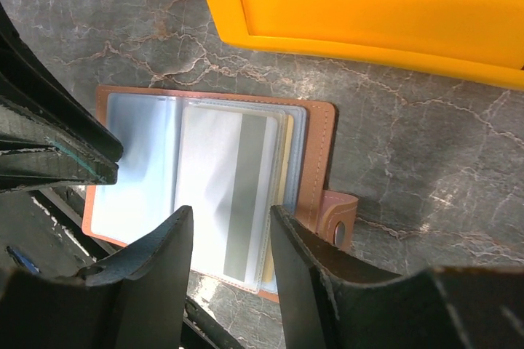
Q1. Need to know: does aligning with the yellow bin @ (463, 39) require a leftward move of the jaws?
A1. No

